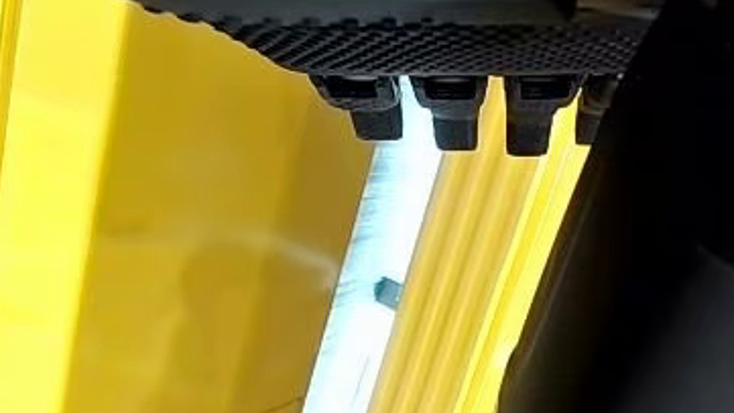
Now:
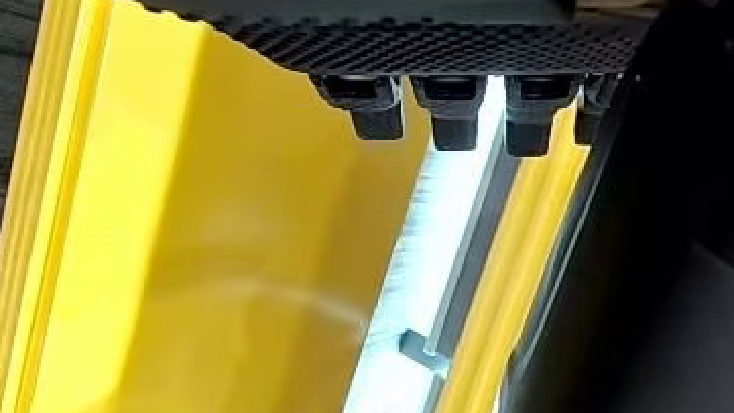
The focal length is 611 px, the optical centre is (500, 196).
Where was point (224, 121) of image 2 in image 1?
[172, 51]
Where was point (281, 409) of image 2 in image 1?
[252, 356]
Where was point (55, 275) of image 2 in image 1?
out of view
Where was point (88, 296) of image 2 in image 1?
[34, 236]
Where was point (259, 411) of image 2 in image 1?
[229, 358]
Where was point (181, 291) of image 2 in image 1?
[137, 233]
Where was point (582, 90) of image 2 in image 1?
on the gripper
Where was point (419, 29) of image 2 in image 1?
on the gripper
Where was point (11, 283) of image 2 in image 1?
out of view
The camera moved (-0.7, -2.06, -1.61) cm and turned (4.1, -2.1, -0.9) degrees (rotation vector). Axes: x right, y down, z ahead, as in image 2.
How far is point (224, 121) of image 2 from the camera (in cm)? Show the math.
In image 1: (172, 51)
Lens distortion: small
Without the rotation = (172, 51) rotated by (-4.1, 2.1, 0.9) degrees = (207, 94)
Parallax in y = 94 - 121 = -27 px
Pixels from centre = 94 - 196 = -102 px
Depth = (focal length * move down - pixels from centre * move ahead) / parallax = (611 * (-2.06) - (-102) * (-1.61)) / (-27) = (-1258.66 - 164.22) / (-27) = -1422.88 / (-27) = 52.7 cm
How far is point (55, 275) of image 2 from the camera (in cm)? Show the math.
In image 1: out of view, so can't triangulate
Depth ~ 44.9 cm
